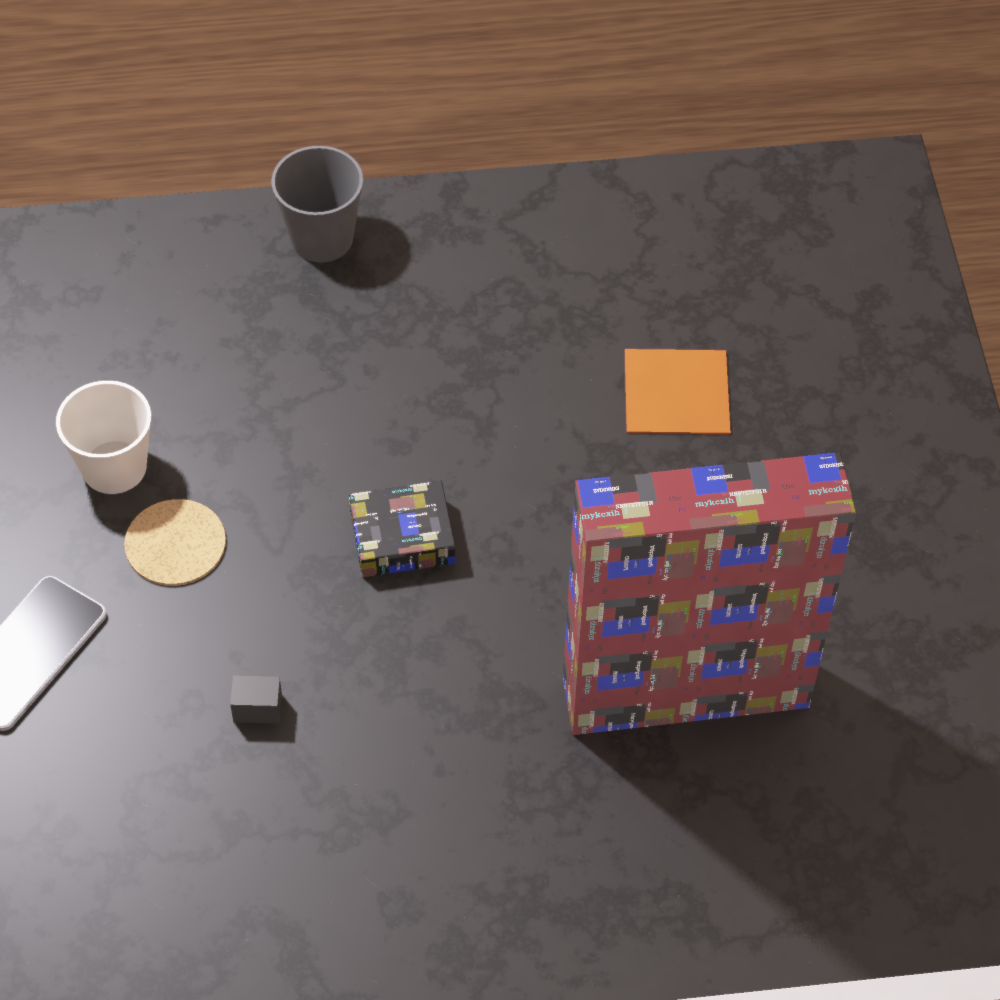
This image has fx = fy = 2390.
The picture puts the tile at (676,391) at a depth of 2.2 m.
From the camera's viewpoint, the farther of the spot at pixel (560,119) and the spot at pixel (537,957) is the spot at pixel (560,119).
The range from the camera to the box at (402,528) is 2.1 m.
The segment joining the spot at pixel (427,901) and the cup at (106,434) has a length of 0.5 m.
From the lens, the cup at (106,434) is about 2.2 m away.
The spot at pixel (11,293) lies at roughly 2.3 m from the camera.
